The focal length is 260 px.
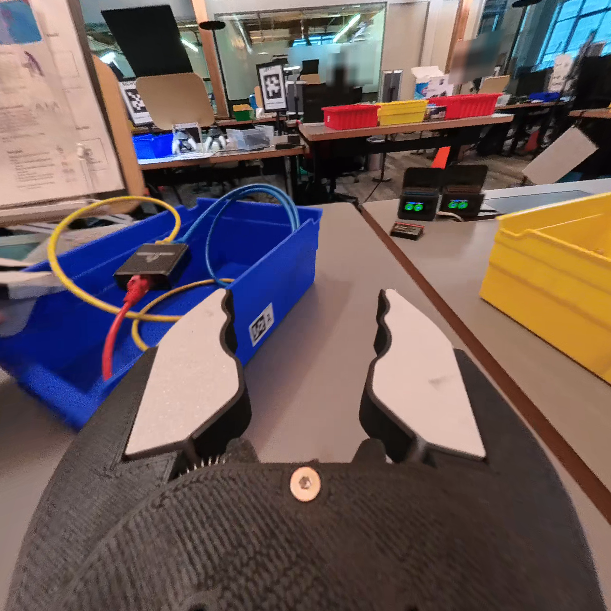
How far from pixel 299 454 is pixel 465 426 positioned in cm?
16.2

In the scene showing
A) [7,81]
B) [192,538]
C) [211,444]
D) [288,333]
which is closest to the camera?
[192,538]

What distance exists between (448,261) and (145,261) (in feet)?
1.361

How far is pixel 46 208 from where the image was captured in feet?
1.314

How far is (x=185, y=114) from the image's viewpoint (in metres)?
1.405

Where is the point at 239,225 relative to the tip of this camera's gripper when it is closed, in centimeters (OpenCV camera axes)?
(-10.1, -11.3, 24.4)

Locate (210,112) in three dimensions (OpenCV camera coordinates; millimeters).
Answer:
(-523, -1061, 1406)

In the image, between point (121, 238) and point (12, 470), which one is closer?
point (12, 470)

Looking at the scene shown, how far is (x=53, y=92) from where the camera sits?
391 millimetres

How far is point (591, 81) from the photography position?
7.414ft

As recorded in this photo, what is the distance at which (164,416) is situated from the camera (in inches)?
2.60

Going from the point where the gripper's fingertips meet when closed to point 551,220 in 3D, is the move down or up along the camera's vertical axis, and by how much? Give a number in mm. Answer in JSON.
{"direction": "up", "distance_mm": 92}

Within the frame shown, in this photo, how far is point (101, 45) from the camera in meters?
4.520

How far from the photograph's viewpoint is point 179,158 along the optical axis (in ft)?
4.879

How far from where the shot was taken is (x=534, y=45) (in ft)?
15.012

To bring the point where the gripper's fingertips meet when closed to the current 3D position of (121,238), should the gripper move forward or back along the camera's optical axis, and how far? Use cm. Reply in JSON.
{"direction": "forward", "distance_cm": 16.3}

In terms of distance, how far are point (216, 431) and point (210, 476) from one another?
0.016 m

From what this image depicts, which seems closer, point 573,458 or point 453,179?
point 573,458

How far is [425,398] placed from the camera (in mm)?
71

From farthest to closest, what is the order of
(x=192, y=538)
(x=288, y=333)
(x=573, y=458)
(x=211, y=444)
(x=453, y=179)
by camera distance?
1. (x=453, y=179)
2. (x=288, y=333)
3. (x=573, y=458)
4. (x=211, y=444)
5. (x=192, y=538)

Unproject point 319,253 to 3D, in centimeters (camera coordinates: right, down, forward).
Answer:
(2.4, -9.0, 44.8)

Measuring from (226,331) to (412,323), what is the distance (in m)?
0.071

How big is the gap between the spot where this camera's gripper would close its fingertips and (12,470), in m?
0.273

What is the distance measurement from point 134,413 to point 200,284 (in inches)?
12.98

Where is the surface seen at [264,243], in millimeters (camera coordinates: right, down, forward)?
(-60, -93, 382)

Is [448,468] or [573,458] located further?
[573,458]

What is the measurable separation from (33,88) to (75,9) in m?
0.132
